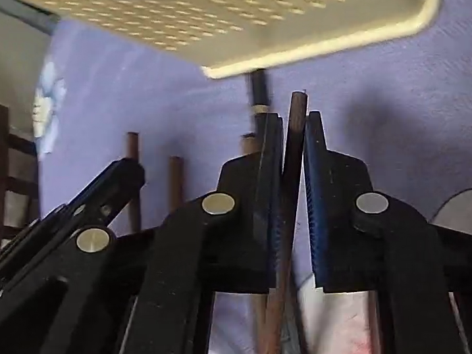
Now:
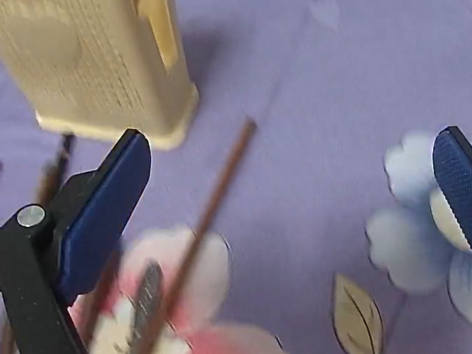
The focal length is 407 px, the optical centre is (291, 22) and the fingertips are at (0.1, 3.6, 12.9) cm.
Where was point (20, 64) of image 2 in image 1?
[128, 21]
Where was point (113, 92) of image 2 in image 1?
out of view
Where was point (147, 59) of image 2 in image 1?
out of view
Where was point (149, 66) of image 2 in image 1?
out of view
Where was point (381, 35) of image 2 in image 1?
out of view
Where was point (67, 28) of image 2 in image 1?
out of view
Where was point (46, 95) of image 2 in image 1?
[196, 40]
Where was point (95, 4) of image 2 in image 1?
out of view
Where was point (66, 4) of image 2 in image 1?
out of view
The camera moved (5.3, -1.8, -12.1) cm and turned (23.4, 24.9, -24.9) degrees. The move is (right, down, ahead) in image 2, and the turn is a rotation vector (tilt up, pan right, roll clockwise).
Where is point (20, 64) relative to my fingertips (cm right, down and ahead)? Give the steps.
In image 1: (128, 21)
Lens distortion: too large to triangulate
Estimated depth ≈ 23.3 cm
Right of the camera ≈ -18.6 cm
Down from the camera ≈ 2.9 cm
Offset = (right, down, depth) - fingertips = (-18.6, 2.9, 23.3) - (0.1, 3.6, 12.9) = (-18.7, -0.7, 10.4) cm
Between the fingers? no
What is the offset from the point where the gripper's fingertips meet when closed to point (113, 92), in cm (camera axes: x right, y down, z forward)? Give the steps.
In image 1: out of view, so can't triangulate
Estimated depth ≈ 23.5 cm
Right of the camera ≈ -11.2 cm
Down from the camera ≈ 4.4 cm
Offset = (right, down, depth) - fingertips = (-11.2, 4.4, 23.5) - (0.1, 3.6, 12.9) = (-11.3, 0.8, 10.6) cm
Between the fingers? no
